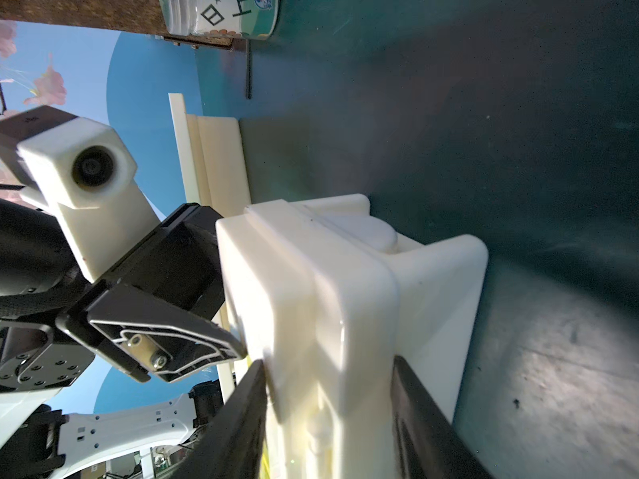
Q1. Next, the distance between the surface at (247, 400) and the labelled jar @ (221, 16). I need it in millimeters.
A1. About 266 millimetres.

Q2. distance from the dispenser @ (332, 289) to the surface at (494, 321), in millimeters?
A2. About 77 millimetres.

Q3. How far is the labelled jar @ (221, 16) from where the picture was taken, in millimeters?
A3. About 219 millimetres.

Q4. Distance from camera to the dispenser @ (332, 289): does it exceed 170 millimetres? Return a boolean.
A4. False

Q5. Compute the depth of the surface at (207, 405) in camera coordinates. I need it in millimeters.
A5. About 566 millimetres.

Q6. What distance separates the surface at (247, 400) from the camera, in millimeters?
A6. About 77 millimetres.

